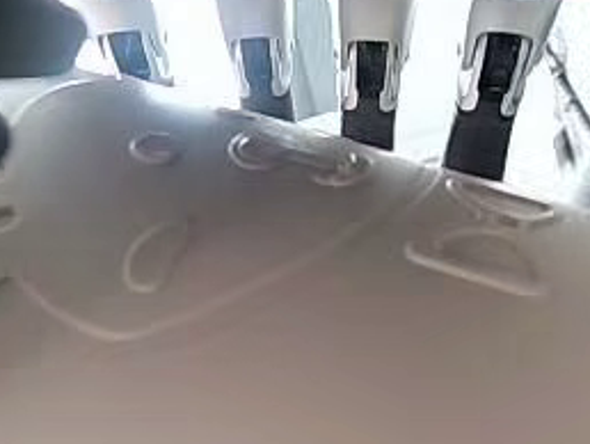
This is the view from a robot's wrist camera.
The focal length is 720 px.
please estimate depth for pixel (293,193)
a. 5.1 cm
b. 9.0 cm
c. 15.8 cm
b

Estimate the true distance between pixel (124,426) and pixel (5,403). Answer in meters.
0.013 m

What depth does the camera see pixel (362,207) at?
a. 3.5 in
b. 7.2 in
a

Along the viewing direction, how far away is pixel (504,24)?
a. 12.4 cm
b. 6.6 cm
a

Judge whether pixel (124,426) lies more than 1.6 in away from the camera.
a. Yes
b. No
a

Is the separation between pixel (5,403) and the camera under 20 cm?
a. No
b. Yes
b

